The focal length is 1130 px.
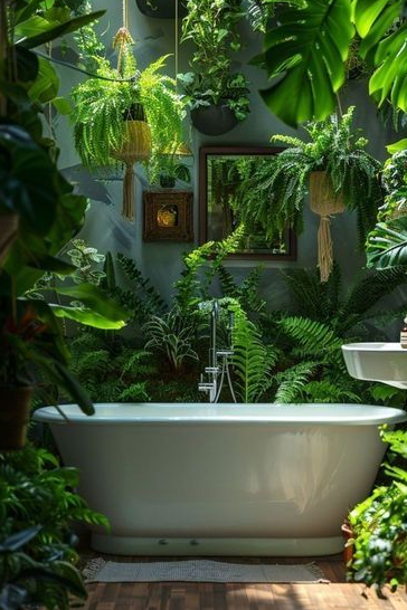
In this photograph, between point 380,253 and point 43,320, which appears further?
point 380,253

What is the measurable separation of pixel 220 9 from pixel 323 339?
1.93 metres

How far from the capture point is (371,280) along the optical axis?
6.40 metres

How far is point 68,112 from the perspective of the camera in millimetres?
3368

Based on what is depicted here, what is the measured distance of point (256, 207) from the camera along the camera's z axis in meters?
6.02

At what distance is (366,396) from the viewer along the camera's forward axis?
5.92m

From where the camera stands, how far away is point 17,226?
1.59 m

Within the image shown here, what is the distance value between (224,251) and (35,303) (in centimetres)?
384

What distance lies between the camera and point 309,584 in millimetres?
4703

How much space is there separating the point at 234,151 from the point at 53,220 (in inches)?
203

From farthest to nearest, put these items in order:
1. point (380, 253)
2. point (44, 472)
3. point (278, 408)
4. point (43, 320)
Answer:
point (278, 408) → point (380, 253) → point (44, 472) → point (43, 320)

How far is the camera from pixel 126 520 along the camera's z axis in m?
5.27

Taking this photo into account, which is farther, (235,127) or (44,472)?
(235,127)

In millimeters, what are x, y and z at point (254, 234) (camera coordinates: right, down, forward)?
(298, -415, 6614)

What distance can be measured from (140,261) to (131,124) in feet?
3.61

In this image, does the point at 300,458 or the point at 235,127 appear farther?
the point at 235,127

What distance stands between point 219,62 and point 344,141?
0.99 m

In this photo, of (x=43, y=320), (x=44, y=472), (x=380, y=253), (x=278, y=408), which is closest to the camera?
(x=43, y=320)

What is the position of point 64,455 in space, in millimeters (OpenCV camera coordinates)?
(-660, 713, 5363)

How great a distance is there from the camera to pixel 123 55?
585cm

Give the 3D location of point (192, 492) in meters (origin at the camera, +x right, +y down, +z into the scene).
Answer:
(-0.05, 0.87, 5.23)

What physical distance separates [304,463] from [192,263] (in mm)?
1499

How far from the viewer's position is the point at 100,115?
5.71 m
